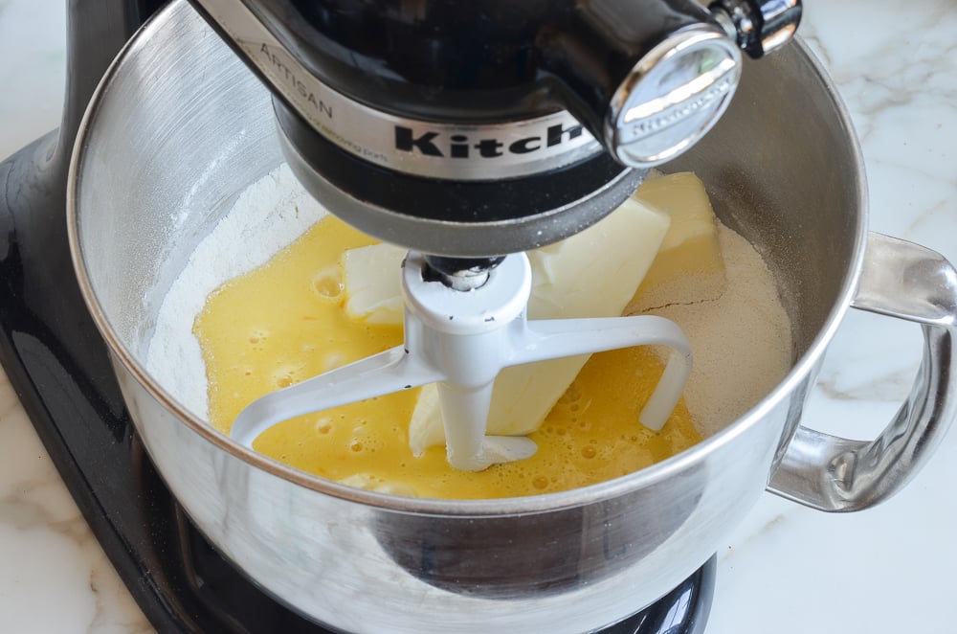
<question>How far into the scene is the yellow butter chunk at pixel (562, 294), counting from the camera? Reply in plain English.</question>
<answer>Estimated at 0.495 m.</answer>
